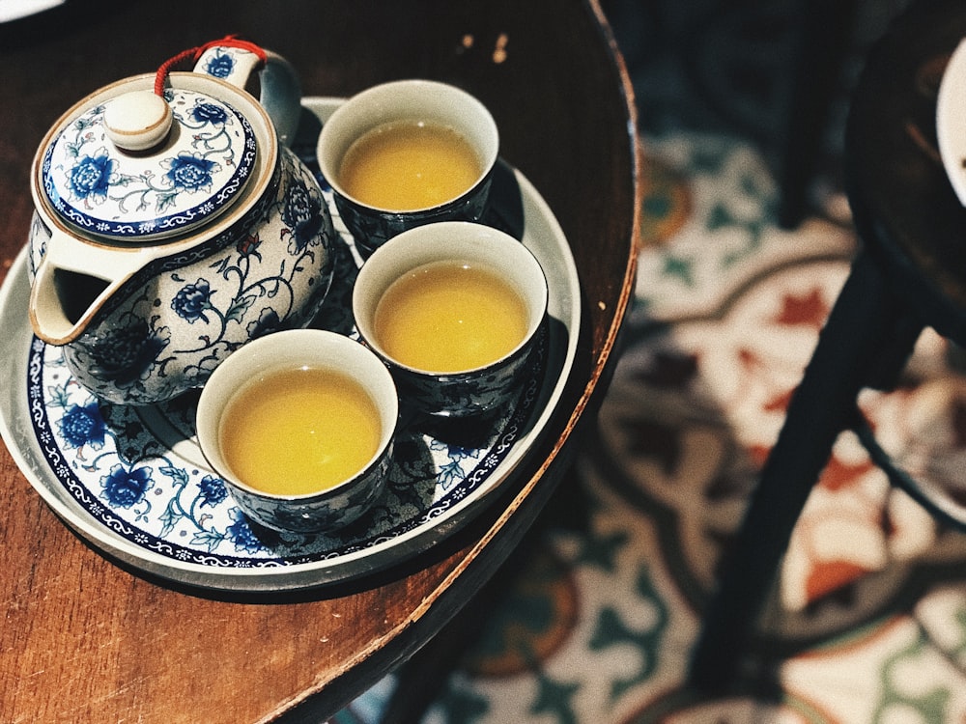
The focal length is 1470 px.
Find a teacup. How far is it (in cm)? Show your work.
Location: (299, 430)
Opposite edges: (282, 331), (319, 530)
Span in the image = sqrt((319 - 282)^2 + (530 - 331)^2) = 202 px
Real span ≈ 6.8 cm
Distance from the camera = focal length * real span / span in the image = 1470 * 6.8 / 202 = 49.5 cm
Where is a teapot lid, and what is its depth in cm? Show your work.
Location: (148, 163)
Opposite edges: (42, 184), (254, 142)
Span in the image = sqrt((254 - 42)^2 + (184 - 142)^2) = 216 px
Real span ≈ 6.9 cm
Distance from the camera = focal length * real span / span in the image = 1470 * 6.9 / 216 = 47.0 cm
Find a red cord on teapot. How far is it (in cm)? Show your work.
Location: (197, 55)
Opposite edges: (155, 76), (253, 42)
Span in the image = sqrt((253 - 155)^2 + (76 - 42)^2) = 104 px
Real span ≈ 3.7 cm
Distance from the camera = focal length * real span / span in the image = 1470 * 3.7 / 104 = 52.3 cm
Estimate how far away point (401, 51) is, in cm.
63.1
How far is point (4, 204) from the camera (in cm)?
58.9
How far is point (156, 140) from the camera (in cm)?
46.6
